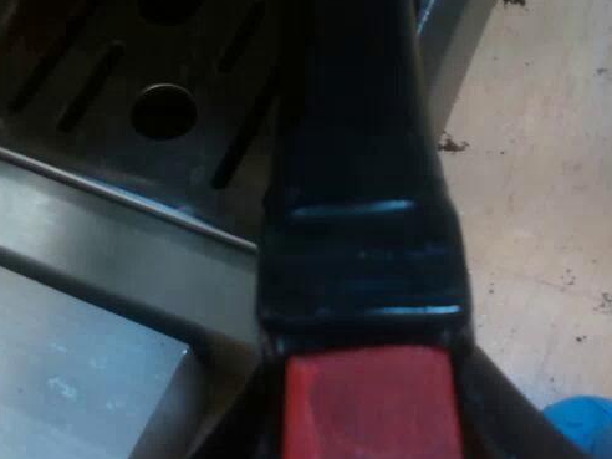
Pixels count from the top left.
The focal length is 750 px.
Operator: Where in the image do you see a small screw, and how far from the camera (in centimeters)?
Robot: I can't tell, because I don't see any small screw.
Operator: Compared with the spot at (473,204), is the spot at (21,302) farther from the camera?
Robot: no
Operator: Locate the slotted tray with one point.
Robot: (113,78)
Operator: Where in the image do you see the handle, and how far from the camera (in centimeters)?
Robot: (357,103), 10.8 centimetres
